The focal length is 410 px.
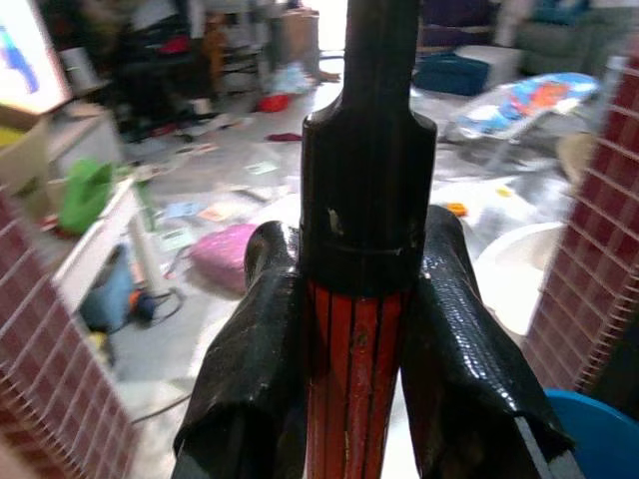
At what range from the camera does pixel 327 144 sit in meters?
0.07

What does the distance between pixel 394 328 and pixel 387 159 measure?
32mm

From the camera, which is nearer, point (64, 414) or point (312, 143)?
point (312, 143)

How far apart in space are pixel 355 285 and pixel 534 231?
1.17 meters

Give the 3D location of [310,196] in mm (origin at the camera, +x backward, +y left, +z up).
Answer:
(-70, 2, 8)

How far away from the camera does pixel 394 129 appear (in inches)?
2.44

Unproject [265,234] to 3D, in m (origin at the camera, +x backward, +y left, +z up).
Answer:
(-0.097, 0.014, 0.001)

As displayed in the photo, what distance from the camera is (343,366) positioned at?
0.08 metres

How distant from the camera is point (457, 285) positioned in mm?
68

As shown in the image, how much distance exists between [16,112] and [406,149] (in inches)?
45.70

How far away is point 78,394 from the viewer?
0.68m

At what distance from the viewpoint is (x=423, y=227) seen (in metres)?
0.07

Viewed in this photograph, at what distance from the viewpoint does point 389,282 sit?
7.1 cm

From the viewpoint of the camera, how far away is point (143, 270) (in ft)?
3.82

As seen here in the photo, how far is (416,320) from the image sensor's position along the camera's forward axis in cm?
7.0

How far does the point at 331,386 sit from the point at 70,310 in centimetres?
75.1

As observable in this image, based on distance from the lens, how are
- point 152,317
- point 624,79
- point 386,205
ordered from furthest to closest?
point 152,317 → point 624,79 → point 386,205

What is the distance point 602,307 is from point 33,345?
0.85 meters

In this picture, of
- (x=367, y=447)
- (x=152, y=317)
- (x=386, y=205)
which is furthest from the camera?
(x=152, y=317)

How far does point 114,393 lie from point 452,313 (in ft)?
2.97

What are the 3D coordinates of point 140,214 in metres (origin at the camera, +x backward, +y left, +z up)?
(-1.097, 0.492, 0.070)

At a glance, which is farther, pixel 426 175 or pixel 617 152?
pixel 617 152

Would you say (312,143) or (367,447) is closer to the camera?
(312,143)
